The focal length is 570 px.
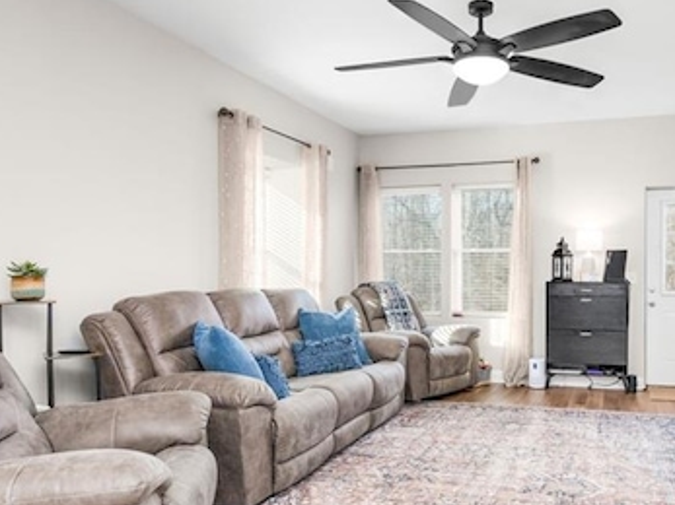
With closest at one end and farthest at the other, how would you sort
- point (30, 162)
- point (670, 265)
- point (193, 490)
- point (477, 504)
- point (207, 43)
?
point (193, 490) → point (477, 504) → point (30, 162) → point (207, 43) → point (670, 265)

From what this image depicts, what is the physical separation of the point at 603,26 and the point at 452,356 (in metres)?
3.31

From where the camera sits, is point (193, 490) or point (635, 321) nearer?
point (193, 490)

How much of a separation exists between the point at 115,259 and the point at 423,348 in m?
2.50

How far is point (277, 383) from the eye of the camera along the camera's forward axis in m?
3.35

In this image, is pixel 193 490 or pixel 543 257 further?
pixel 543 257

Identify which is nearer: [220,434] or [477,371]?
[220,434]

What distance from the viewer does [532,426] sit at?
13.1 ft

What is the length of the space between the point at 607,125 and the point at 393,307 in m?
2.84

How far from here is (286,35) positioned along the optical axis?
3.85 metres

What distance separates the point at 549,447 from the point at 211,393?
84.3 inches

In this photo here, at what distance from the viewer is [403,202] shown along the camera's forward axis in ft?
21.0

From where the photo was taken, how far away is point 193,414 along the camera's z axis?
2.43 meters

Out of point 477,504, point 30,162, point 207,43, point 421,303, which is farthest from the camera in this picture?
point 421,303

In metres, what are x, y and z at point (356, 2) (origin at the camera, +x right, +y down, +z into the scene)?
(0.13, -1.38, 3.26)

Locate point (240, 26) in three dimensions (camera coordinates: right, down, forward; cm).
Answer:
(-56, -139, 378)

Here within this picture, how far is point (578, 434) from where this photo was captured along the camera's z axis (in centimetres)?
371

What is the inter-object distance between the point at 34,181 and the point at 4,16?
77 cm

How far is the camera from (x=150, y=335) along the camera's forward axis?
3.23 metres

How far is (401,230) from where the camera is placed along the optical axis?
6382mm

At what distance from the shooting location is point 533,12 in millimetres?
3170

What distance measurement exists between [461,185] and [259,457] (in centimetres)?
405

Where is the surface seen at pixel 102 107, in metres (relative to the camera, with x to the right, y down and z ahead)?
(-1.28, -0.81, 3.59)
